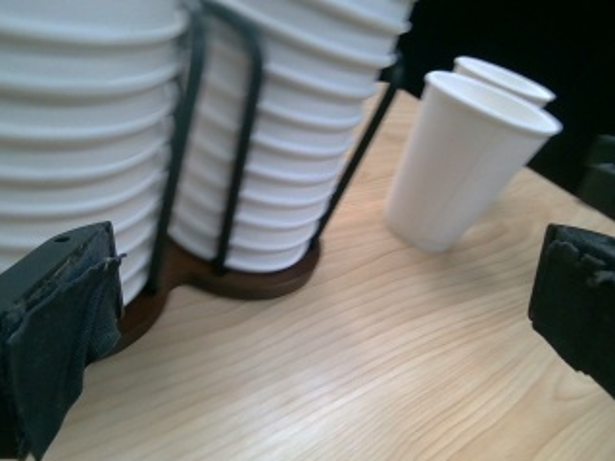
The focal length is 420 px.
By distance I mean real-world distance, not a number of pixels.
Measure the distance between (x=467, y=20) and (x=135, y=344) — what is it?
4.561ft

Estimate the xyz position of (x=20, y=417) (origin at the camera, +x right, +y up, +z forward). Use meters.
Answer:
(-0.043, -0.028, 0.059)

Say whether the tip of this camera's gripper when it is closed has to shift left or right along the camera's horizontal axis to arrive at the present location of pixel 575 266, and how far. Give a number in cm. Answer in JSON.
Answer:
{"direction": "right", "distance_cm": 4.7}

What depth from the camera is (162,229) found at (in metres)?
0.167

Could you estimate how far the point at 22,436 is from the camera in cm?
6.0

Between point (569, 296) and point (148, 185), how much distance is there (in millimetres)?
129

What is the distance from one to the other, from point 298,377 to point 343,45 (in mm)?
142

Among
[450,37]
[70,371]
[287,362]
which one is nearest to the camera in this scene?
[70,371]

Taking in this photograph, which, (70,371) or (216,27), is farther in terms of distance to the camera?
(216,27)

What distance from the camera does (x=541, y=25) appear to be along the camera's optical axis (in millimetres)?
1082

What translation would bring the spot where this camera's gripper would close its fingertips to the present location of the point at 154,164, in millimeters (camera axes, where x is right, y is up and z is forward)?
(-57, 26, 33)

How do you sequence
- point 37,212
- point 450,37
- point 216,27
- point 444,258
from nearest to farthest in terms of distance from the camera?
point 37,212, point 216,27, point 444,258, point 450,37

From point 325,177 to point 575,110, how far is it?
1.064 m

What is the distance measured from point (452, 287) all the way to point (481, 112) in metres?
0.115

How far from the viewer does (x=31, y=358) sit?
0.197 feet

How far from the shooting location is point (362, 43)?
6.26 inches

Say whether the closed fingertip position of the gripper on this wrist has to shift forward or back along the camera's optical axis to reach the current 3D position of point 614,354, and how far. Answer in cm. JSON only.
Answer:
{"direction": "back", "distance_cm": 3.7}

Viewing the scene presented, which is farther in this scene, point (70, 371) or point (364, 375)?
point (364, 375)

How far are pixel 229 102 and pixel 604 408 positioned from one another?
0.852 feet

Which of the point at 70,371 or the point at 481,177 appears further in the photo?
the point at 481,177

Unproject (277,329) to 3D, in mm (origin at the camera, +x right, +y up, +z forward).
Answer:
(-15, -50, 210)

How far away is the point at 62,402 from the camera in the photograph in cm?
6.9

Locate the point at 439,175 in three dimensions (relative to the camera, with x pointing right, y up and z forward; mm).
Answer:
(88, 37, 285)

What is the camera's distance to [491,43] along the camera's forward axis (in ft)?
3.943

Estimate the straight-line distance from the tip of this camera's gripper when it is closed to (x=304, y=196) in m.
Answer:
0.089

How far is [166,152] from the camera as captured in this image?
0.150m

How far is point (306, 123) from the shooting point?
0.171 metres
